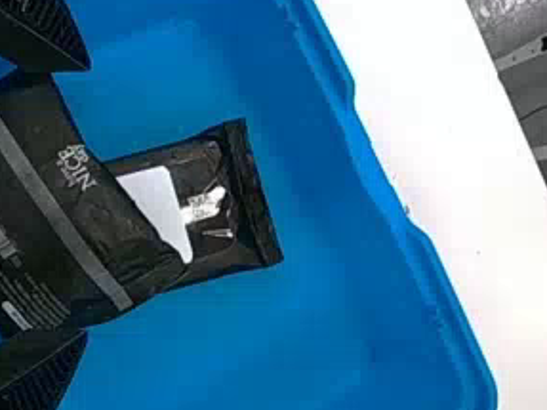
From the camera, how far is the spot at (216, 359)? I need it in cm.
Maybe 25.6cm.
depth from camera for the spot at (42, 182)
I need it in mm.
Close to 181mm.
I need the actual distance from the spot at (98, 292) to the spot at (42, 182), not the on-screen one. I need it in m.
Approximately 0.058m.
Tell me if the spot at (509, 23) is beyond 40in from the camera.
Yes
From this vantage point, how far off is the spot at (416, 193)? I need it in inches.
Looks like 12.6in.
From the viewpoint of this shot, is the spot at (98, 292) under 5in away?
No
